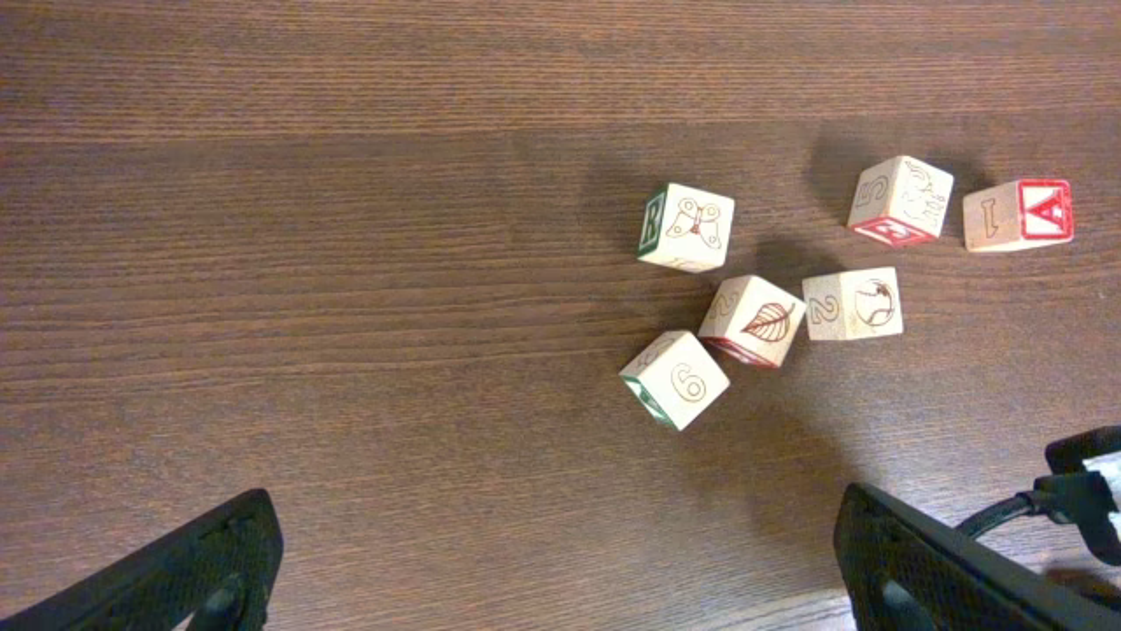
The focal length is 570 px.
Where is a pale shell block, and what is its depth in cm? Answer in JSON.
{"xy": [748, 326], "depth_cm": 24.3}
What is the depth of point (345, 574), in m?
0.24
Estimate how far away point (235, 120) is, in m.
0.24
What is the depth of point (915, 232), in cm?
26.5
